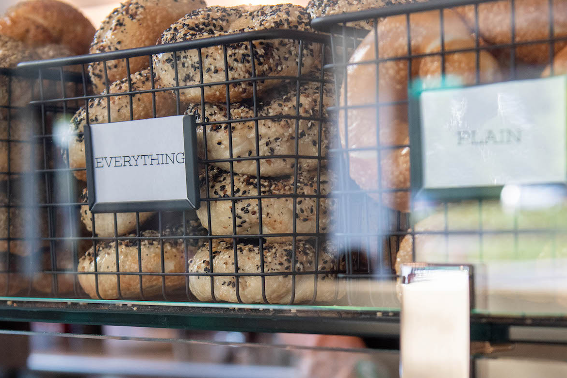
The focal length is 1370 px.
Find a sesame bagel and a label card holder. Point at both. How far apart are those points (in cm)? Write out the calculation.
Sesame bagel: at (261, 264), depth ≈ 94.5 cm
Label card holder: at (488, 138), depth ≈ 78.7 cm
Gap across the image ≈ 14.8 cm
Depth gap = 94.5 - 78.7 = 15.8 cm
Total distance = √(gap across the image² + depth gap²) = √(14.8² + 15.8²) = 21.6 cm
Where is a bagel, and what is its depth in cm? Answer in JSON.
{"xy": [391, 84], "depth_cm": 84.5}
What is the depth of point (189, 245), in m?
0.99
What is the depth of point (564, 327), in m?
0.79
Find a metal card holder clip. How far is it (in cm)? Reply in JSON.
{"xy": [436, 334], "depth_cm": 81.1}
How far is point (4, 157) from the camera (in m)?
1.10
